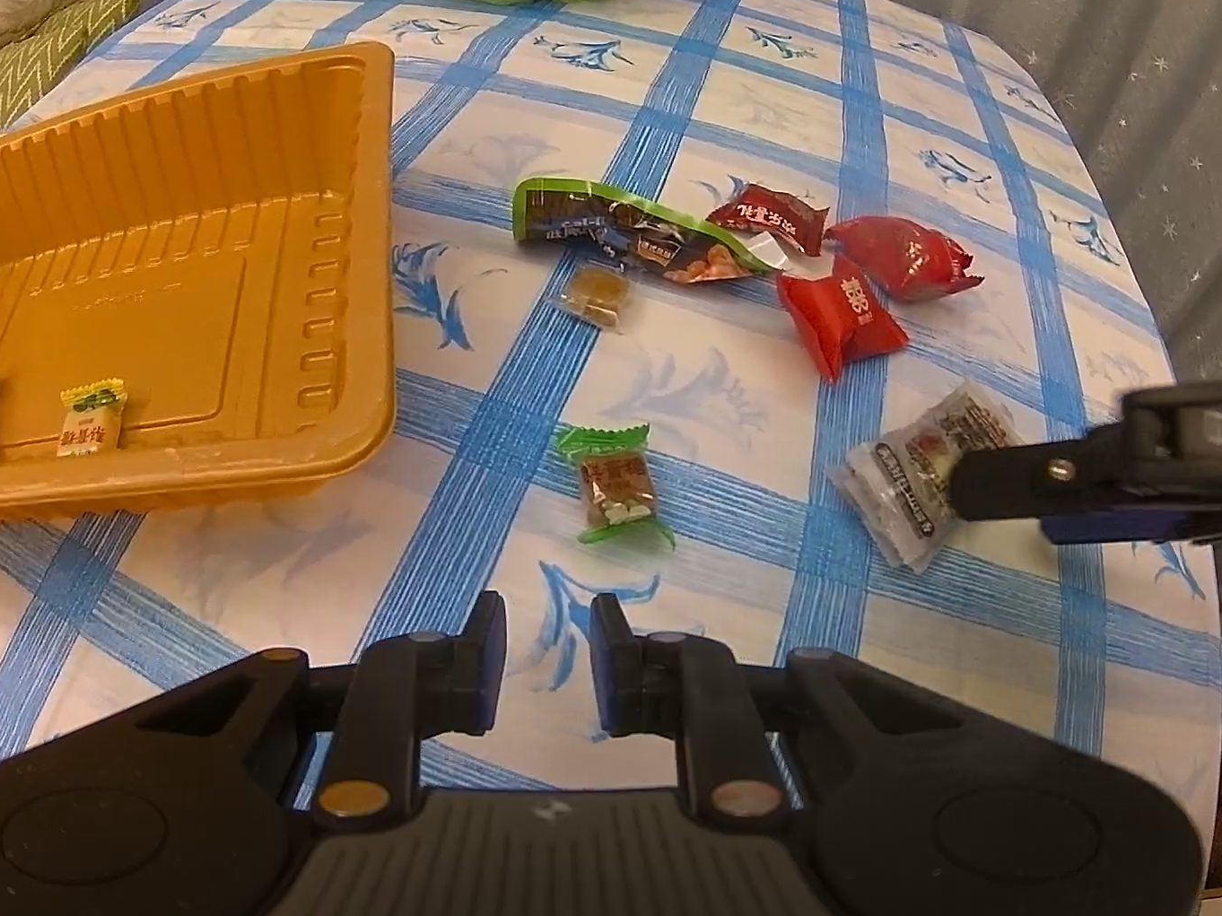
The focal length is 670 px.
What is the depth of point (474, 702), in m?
0.096
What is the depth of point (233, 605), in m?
0.190
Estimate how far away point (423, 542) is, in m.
0.206
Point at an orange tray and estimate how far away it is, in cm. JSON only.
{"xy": [192, 238], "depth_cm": 27.3}
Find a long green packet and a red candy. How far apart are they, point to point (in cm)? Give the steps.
Long green packet: at (685, 250), depth ≈ 25.3 cm
Red candy: at (840, 319), depth ≈ 22.8 cm
Difference in the image plane ≈ 6.2 cm
Depth difference = 25.3 − 22.8 = 2.5 cm
Total distance = √(difference in the image plane² + depth difference²) = √(6.2² + 2.5²) = 6.7 cm
